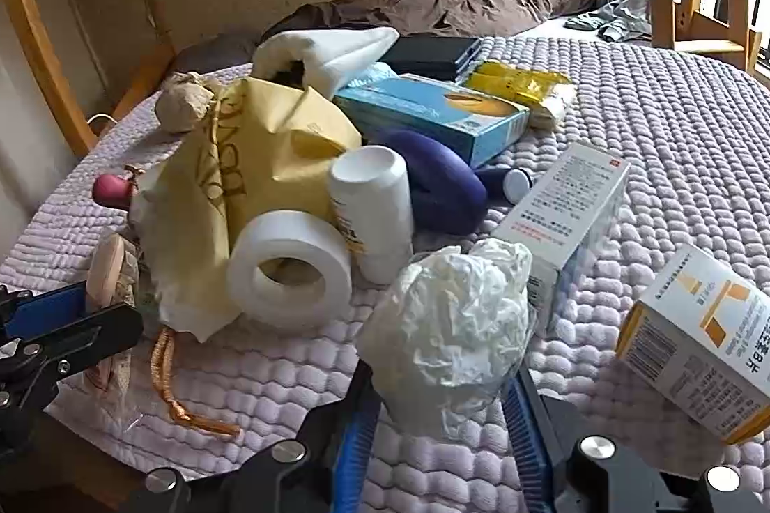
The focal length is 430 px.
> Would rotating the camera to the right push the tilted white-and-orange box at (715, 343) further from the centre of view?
no
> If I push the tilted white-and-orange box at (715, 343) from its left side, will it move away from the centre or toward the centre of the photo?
away from the centre
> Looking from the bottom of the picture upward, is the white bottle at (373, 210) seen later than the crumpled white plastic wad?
yes
